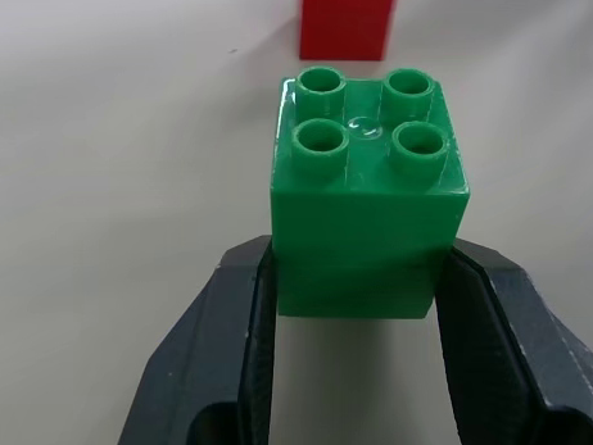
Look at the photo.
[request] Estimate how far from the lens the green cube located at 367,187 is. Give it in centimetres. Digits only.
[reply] 8.2
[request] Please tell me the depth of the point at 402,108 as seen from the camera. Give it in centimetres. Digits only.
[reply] 9.1
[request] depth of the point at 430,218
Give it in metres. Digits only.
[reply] 0.084
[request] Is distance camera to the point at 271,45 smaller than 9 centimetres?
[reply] No.
